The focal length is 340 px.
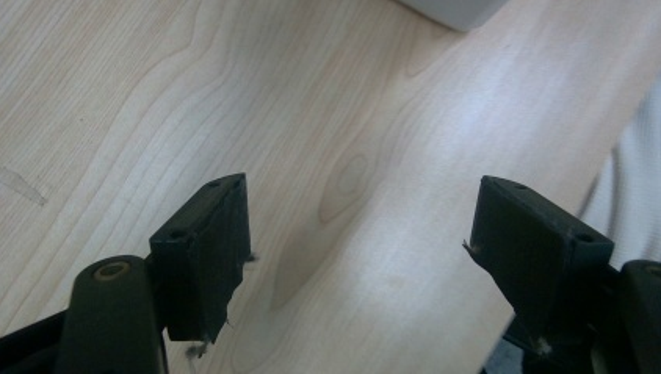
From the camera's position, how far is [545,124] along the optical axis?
0.198 meters

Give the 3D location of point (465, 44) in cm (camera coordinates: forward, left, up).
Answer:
(19.8, -7.9, 8.3)

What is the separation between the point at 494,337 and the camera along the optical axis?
0.636 ft

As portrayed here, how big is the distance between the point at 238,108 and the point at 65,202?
0.366 ft

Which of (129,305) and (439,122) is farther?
(439,122)

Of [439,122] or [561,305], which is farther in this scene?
[439,122]

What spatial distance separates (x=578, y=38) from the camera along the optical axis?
0.200 metres

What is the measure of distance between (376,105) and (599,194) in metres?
0.181

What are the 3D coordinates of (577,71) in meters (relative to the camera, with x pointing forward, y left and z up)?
(0.200, -0.146, 0.069)

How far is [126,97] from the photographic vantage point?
0.193m

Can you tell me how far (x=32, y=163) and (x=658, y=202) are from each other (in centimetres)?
40.6

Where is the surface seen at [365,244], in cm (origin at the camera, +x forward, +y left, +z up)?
(19.3, -2.0, -3.3)

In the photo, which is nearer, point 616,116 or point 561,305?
point 561,305

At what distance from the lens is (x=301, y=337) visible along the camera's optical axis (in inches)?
7.49

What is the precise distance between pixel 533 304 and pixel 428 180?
122mm

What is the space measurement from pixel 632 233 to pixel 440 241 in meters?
0.164

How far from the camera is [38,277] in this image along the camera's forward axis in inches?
7.47

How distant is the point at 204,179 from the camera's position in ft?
0.632

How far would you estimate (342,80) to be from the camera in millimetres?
196

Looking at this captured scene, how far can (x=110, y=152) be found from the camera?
0.192 metres
